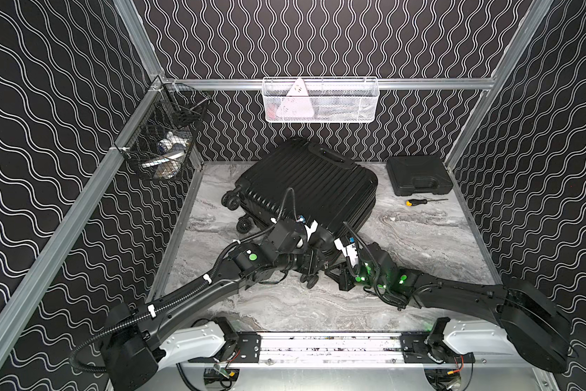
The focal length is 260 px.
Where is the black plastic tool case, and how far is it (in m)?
(407, 175), 1.116 m
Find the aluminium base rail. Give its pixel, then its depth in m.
(311, 350), 0.766 m
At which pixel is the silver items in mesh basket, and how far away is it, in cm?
(170, 149), 86.8 cm
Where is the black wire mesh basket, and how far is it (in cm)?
(156, 146), 85.9 cm
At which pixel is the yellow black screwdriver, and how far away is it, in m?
(408, 202), 1.064 m
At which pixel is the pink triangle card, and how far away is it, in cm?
(297, 103), 87.5 cm
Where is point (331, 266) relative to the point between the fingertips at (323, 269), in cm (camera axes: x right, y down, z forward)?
2.1, -1.6, -3.0
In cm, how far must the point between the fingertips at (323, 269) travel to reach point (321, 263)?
8.2
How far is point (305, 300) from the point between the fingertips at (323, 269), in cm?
13.5
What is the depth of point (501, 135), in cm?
93.3
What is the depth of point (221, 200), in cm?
86.9
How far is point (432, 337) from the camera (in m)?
0.668
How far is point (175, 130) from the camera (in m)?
0.925
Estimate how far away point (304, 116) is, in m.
0.915
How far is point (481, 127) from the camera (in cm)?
104.7
